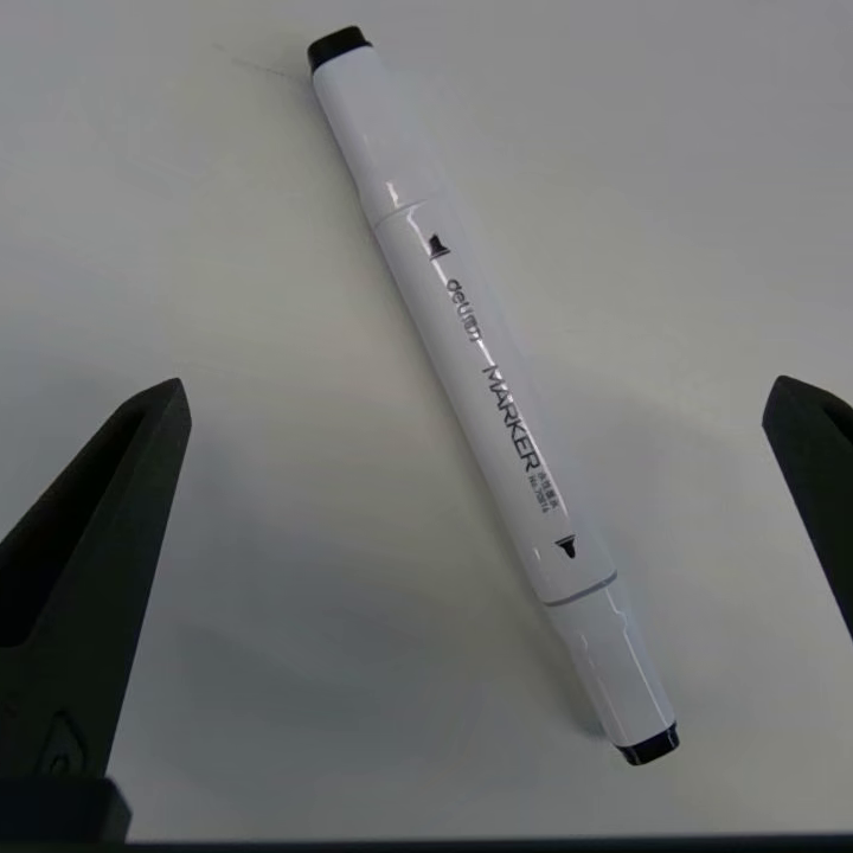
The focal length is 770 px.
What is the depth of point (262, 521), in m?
0.156
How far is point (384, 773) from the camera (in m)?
0.157
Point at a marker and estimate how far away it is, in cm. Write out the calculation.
Position in the image: (395, 170)
Opposite edges: (456, 412), (527, 381)
Span in pixels = sqrt((527 - 456)^2 + (412 - 381)^2) = 77 px
Real span: about 1.5 cm
Distance from the camera = focal length * real span / span in pixels = 770 * 1.5 / 77 = 15.0 cm
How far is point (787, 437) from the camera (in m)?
0.115
